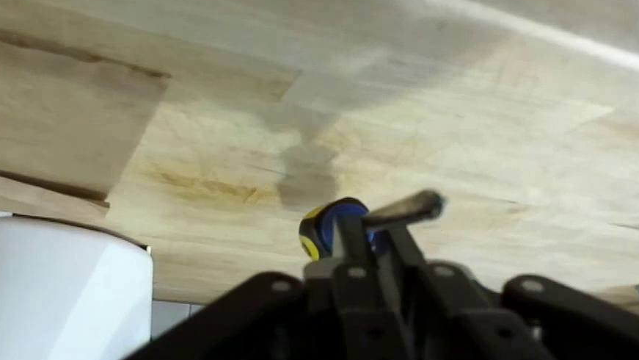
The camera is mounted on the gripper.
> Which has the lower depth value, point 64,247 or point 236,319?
point 236,319
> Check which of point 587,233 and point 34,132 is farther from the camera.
point 587,233
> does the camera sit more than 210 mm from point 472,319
no
